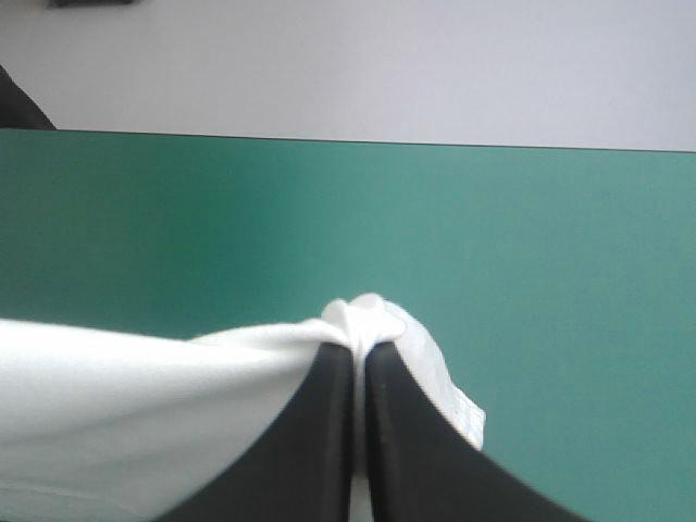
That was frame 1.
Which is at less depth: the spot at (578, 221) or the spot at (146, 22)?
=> the spot at (578, 221)
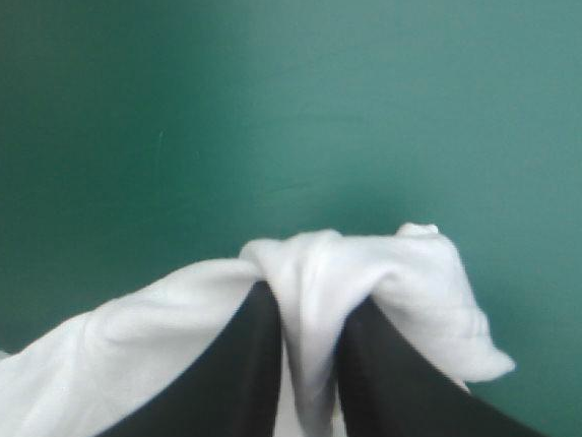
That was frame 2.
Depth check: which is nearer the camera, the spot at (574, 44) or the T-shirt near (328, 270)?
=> the T-shirt near (328, 270)
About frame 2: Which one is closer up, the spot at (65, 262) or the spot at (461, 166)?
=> the spot at (461, 166)
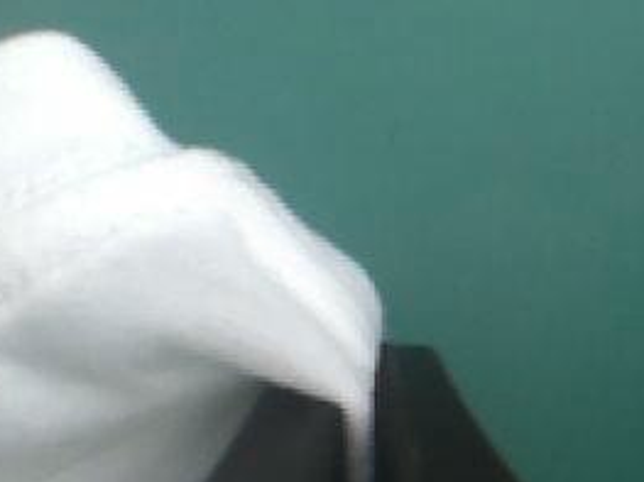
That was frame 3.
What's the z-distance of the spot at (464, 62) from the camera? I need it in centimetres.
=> approx. 20.8 cm
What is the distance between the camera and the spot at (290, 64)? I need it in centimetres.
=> approx. 20.2 cm
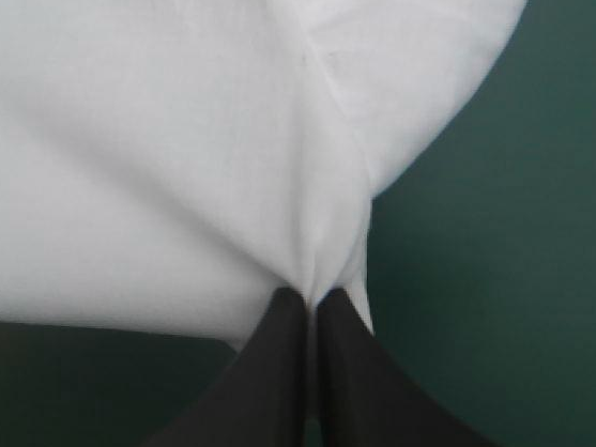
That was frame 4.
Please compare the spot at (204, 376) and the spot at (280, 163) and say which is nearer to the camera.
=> the spot at (280, 163)
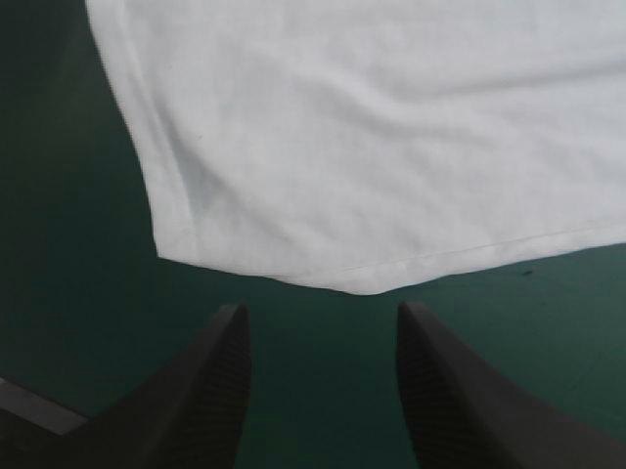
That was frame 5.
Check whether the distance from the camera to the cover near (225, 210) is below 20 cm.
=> no
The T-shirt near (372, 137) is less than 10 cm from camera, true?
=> no
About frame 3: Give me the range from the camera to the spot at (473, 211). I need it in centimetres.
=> approx. 20.9 cm
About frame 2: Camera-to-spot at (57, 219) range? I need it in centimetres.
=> approx. 19.5 cm
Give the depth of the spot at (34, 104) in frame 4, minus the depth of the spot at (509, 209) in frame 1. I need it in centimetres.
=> -41.2 cm
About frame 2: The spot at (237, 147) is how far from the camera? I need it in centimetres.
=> approx. 18.3 cm
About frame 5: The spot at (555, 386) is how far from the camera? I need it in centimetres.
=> approx. 25.3 cm
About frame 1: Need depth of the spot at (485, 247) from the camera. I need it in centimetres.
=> approx. 56.7 cm
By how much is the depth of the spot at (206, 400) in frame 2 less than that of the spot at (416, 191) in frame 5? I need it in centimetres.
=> 16.9 cm
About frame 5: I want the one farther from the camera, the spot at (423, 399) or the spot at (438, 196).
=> the spot at (438, 196)
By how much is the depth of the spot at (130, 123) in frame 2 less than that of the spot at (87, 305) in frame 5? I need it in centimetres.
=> 7.9 cm
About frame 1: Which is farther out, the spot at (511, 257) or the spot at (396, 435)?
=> the spot at (511, 257)
